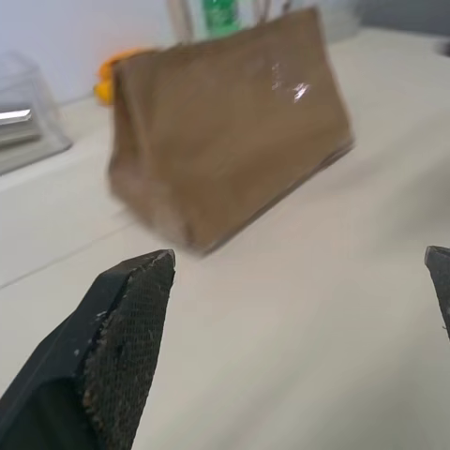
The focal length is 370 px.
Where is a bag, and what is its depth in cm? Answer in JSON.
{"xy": [226, 131], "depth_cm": 28.1}
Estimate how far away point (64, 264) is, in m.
0.28
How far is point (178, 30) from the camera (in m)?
0.67
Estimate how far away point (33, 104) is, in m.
0.48
